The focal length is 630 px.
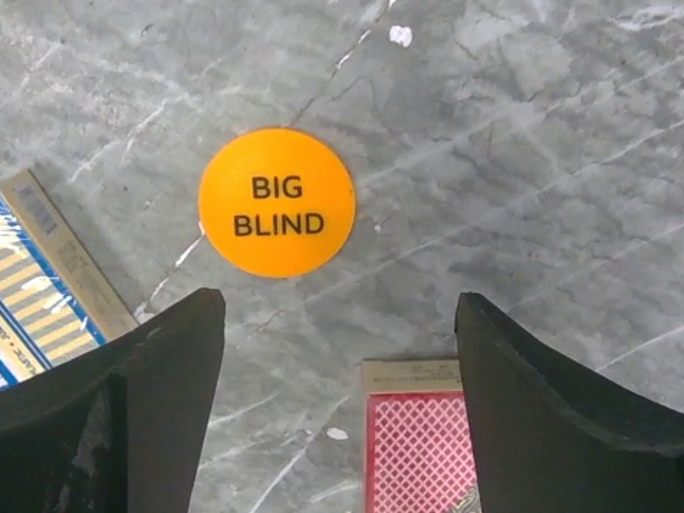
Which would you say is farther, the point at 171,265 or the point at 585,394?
the point at 171,265

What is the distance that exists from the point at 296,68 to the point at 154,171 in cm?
5.5

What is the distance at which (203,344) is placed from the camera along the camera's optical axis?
135 mm

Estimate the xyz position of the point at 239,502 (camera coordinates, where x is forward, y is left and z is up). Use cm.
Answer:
(24.6, 3.9, -9.4)

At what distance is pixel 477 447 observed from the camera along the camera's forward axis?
123 millimetres

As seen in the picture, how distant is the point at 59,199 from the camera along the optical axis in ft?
0.644

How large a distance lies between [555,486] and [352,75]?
0.139 metres

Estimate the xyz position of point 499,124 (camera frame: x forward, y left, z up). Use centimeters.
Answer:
(19.2, -4.9, 4.1)

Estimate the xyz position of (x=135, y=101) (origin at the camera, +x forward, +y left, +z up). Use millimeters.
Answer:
(185, 61, 46)

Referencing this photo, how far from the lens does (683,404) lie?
237 mm

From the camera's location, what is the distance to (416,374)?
0.214 metres

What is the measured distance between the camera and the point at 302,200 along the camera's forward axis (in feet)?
0.641

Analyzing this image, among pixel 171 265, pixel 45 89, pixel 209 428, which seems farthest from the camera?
pixel 209 428

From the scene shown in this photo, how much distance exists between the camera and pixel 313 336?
0.219m

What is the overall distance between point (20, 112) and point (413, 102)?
0.117 metres

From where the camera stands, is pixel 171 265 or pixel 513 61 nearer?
pixel 513 61

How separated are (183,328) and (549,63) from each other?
13.5 cm

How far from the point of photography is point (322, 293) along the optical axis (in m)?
0.213

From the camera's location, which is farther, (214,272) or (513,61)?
(214,272)

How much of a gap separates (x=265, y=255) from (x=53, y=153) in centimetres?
7.1

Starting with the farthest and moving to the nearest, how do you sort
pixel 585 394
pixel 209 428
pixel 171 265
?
pixel 209 428 → pixel 171 265 → pixel 585 394

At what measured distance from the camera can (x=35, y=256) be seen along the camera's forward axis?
0.181 metres

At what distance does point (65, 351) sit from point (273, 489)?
3.85 inches
